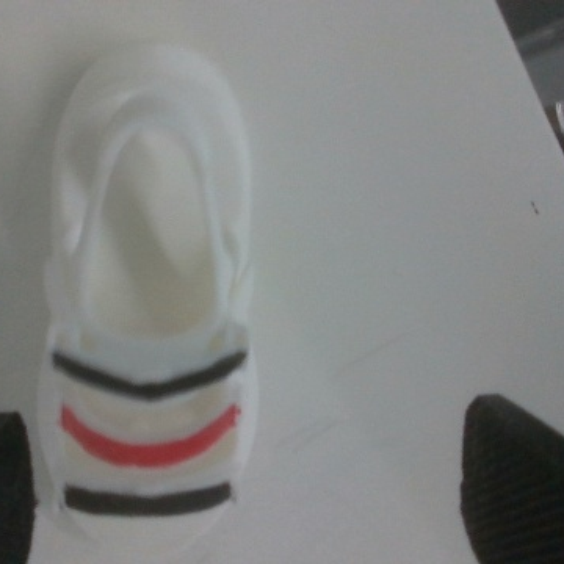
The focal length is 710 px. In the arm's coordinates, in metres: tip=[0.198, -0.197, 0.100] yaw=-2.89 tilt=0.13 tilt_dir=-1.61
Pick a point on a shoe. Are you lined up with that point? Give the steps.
Shoe: at (148, 298)
Where the gripper would land: (237, 361)
Error right in the picture ~ -0.022 m
Error up in the picture ~ 0.013 m
Picture right, in the arm's axes = (cos(yaw), sin(yaw)) = (cos(-2.89), sin(-2.89)) = (-0.969, -0.249)
Picture up, in the arm's axes = (-sin(yaw), cos(yaw)) = (0.249, -0.969)
Move = error right * picture right + error up * picture up = -0.022 * (-0.969, -0.249) + 0.013 * (0.249, -0.969) = (0.025, -0.007) m
Goal = tip + move = (0.198, -0.197) + (0.025, -0.007) = (0.223, -0.204) m
Distance to move = sqrt(0.025**2 + (-0.007)**2) = 0.026 m
Lined up (within 0.02 m)? 0.026 >= 0.02, so no
